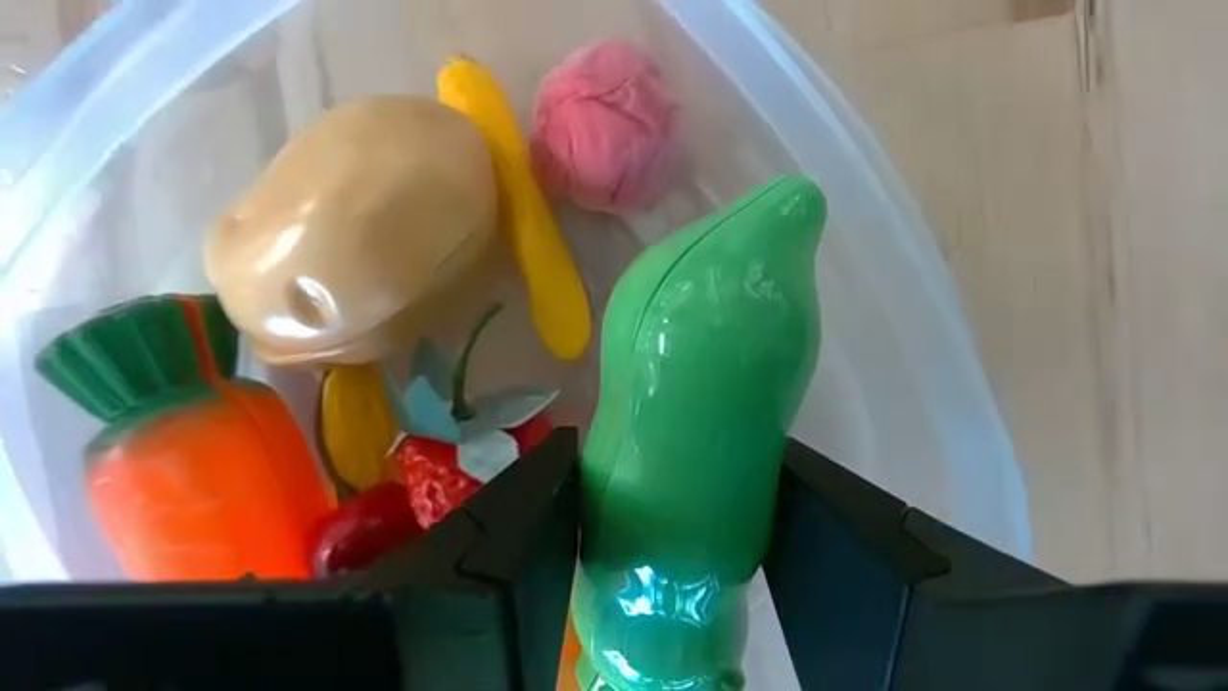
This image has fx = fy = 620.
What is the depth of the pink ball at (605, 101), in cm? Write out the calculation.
Actual span: about 3.2 cm
Edges: (605, 43), (605, 210)
Span in pixels = 210 - 43 = 167 px
Distance = focal length * actual span / span in pixels = 620 * 3.2 / 167 = 11.9 cm
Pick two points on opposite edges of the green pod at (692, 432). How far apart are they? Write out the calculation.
Actual span: about 2.6 cm
Edges: (594, 417), (782, 447)
Span in pixels = sqrt((782 - 594)^2 + (447 - 417)^2) = 190 px
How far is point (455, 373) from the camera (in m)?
0.134
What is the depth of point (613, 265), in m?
0.141
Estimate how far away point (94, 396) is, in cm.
12.5
